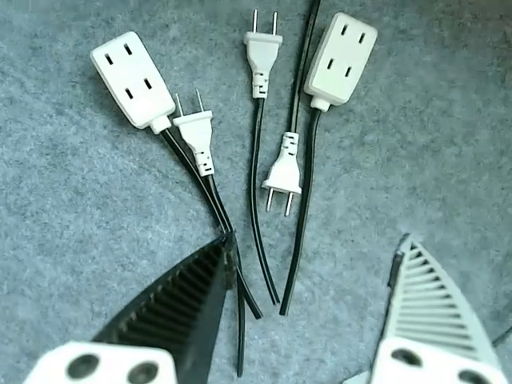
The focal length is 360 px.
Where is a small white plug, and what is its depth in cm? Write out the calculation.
Pixel: (264, 46)
Opposite edges: (247, 50), (276, 58)
Size in the image = √((276 - 247)² + (58 - 50)²) = 30 px
Physical size ≈ 1.8 cm
Depth = focal length · physical size / size in the image = 360 · 1.8 / 30 = 21.6 cm
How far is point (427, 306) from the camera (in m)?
0.089
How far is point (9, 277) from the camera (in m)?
0.216
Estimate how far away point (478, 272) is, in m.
0.253
